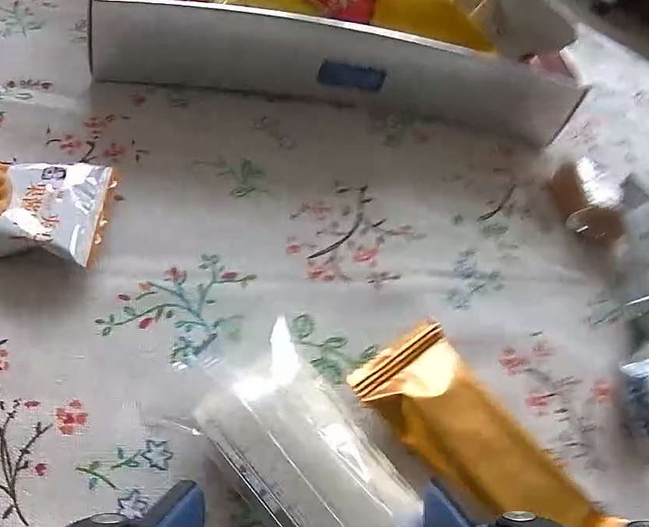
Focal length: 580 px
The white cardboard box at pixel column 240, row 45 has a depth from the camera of 25.6 cm.
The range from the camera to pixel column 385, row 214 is 24.8 cm.
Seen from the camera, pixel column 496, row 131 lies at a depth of 30.6 cm.
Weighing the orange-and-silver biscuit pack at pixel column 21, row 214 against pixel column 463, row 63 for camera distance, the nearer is the orange-and-silver biscuit pack at pixel column 21, row 214.
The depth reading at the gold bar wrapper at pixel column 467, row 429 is 17.7 cm.
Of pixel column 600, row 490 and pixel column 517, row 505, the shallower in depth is pixel column 517, row 505.
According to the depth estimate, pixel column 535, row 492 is 16.7 cm from the camera.
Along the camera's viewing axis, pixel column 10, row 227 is 18.3 cm out.
